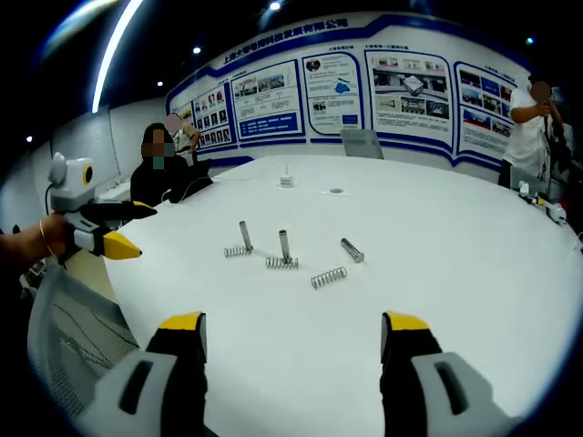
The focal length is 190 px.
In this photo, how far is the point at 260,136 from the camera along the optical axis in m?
2.597

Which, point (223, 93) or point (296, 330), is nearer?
point (296, 330)

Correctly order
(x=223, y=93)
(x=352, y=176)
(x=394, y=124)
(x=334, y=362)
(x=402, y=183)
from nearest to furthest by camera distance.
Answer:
(x=334, y=362), (x=402, y=183), (x=352, y=176), (x=394, y=124), (x=223, y=93)

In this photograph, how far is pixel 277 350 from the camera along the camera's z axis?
18.0 centimetres

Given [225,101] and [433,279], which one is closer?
[433,279]

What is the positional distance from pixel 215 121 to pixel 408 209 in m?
3.436

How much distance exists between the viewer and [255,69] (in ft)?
6.599

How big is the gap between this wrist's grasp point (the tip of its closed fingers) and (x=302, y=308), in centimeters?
11.4

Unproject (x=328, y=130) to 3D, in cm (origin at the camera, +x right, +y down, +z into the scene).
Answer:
(40.5, -114.4, 209.6)

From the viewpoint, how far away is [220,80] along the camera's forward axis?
7.619 feet

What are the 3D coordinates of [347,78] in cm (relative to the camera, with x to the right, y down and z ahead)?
(58.8, -163.8, 162.2)

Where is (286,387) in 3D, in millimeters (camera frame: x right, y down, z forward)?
(-8, 162, 140)

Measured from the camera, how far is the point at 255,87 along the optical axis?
7.138 feet

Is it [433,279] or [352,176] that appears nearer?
[433,279]

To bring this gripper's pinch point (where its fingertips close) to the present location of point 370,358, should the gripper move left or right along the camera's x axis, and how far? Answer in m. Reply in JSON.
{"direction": "right", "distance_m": 0.076}

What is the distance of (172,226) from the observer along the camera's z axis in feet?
1.582

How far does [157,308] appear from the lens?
228 mm

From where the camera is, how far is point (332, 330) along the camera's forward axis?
0.196m

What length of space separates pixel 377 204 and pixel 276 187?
1.143 feet

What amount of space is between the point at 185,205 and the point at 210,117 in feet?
10.167

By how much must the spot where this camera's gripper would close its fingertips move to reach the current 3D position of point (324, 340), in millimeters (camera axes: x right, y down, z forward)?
(30, 68, 61)

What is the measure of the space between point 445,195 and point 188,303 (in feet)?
2.460

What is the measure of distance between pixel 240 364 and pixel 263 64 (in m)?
2.971

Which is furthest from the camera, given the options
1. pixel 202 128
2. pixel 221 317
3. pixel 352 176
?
pixel 202 128

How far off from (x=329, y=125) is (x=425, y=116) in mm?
1155

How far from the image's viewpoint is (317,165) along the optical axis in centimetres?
89.8

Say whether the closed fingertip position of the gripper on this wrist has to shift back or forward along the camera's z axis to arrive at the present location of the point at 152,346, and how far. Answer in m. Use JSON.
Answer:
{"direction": "back", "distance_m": 0.064}
